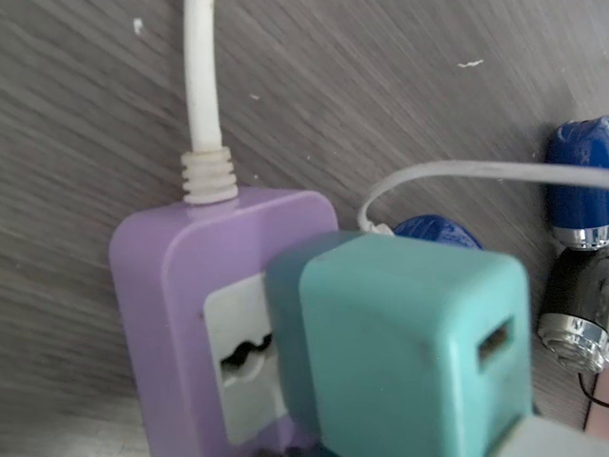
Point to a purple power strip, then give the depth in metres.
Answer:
(162, 287), 0.076 metres

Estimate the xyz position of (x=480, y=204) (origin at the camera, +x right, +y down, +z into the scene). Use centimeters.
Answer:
(8.7, -1.1, 22.3)

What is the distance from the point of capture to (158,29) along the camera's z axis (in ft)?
0.34

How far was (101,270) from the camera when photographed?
0.320 feet

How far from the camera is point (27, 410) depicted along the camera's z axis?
0.09m

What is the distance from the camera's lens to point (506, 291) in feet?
0.24

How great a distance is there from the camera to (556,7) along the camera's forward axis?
0.897 ft

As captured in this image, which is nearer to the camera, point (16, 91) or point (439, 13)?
point (16, 91)

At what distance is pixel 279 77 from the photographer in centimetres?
13.0

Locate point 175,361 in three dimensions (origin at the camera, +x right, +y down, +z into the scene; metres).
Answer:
(-0.024, 0.023, 0.079)

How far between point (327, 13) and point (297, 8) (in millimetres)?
13

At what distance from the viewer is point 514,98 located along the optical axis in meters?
0.24

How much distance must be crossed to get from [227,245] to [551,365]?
11.86 inches

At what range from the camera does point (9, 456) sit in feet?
0.28

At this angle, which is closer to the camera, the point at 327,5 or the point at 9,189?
the point at 9,189

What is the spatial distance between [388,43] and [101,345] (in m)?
0.14

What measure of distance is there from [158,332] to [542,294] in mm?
271

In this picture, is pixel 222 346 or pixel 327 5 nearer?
pixel 222 346
